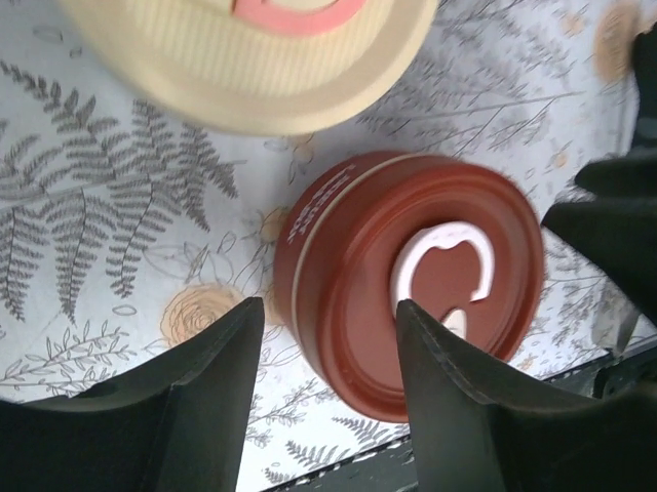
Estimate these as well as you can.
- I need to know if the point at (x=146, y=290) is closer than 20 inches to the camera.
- Yes.
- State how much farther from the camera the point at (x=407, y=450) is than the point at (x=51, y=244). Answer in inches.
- About 4.6 inches.
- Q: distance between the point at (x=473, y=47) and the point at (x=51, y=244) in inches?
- About 8.5 inches.
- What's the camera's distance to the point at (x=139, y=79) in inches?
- About 4.4 inches.
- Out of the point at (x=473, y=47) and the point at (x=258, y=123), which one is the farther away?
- The point at (x=473, y=47).
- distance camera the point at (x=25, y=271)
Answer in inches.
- About 6.8 inches.
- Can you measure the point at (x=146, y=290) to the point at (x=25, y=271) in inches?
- About 1.8 inches.
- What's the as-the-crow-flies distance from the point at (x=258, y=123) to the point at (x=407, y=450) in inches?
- About 9.7 inches.
